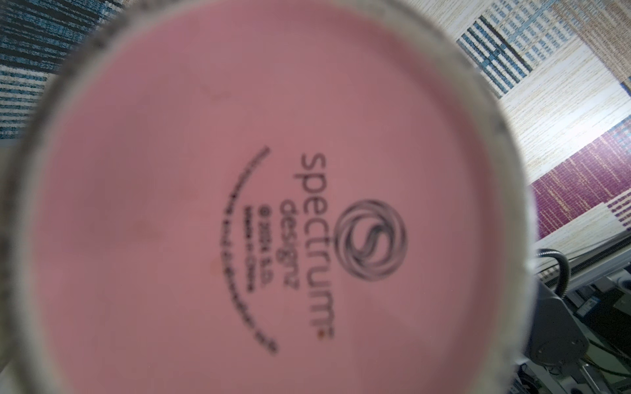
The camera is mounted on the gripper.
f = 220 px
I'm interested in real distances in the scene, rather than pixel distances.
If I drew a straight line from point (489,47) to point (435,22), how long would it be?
about 13.1cm

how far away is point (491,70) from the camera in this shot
about 50.6cm

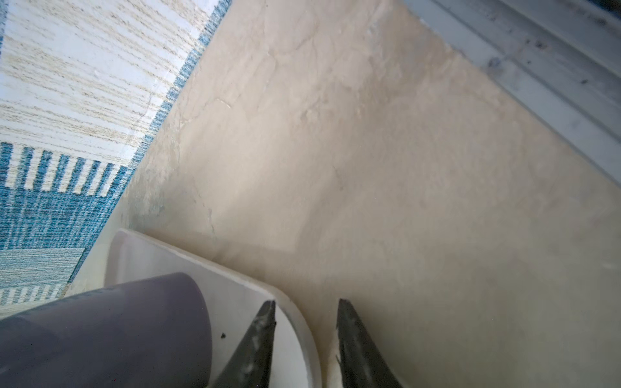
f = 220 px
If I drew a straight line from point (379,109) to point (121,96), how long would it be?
about 27.4cm

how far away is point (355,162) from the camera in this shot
about 10.3cm

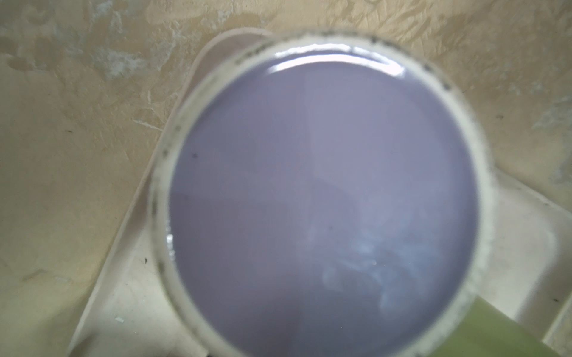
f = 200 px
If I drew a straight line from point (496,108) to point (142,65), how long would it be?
about 22.8cm

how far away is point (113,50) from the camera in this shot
about 12.3cm

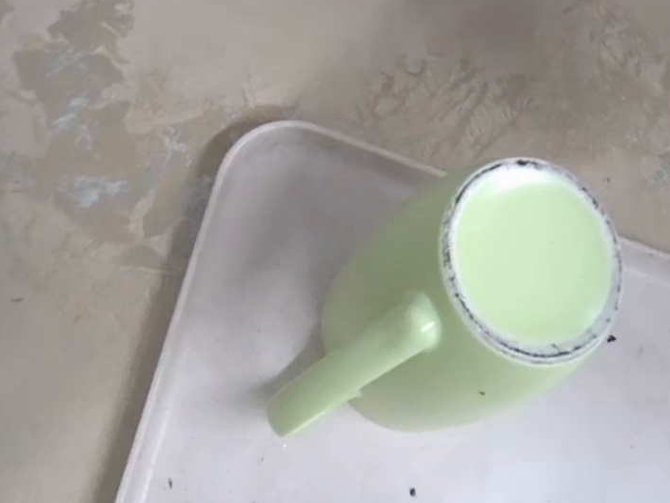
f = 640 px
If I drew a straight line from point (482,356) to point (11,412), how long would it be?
about 17.8cm

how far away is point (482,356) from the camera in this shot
about 17.6cm

